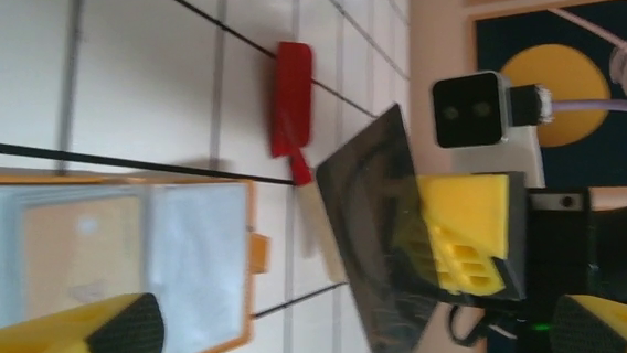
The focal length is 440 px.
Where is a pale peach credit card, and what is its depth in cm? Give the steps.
Position in the image: (82, 244)
Edges: (26, 261), (141, 252)
Size in the image = sqrt((141 - 26)^2 + (261 - 252)^2) = 115 px
Physical size ≈ 5.1 cm
Depth = focal length * physical size / size in the image = 440 * 5.1 / 115 = 19.5 cm
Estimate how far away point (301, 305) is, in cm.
38.1
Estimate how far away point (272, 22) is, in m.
0.354
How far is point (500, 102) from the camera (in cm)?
24.2
